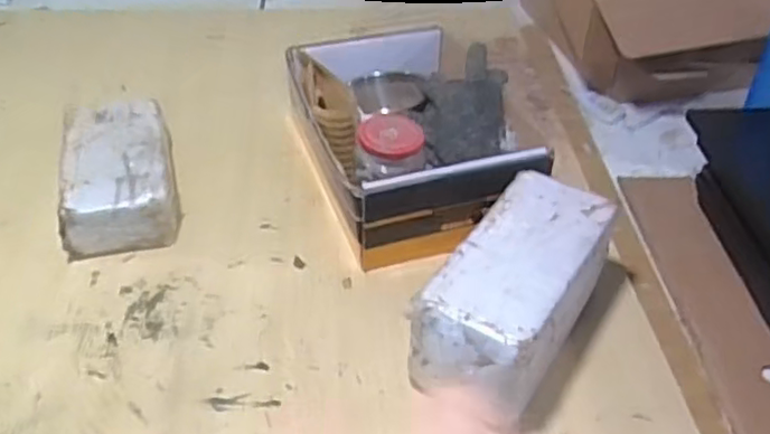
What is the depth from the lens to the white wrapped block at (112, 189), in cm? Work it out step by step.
Edges: (119, 101), (119, 253)
Real size parallel to the image plane ≈ 16.6 cm
Apparent size = 253 - 101 = 152 px
Focal length ≈ 730 px
Depth = focal length × real size / apparent size = 730 × 16.6 / 152 = 79.7 cm
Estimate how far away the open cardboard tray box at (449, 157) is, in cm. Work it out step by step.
Edges: (362, 35), (453, 250)
Real size parallel to the image plane ≈ 26.5 cm
Apparent size = √((453 - 362)² + (250 - 35)²) = 233 px
Depth = focal length × real size / apparent size = 730 × 26.5 / 233 = 83.0 cm
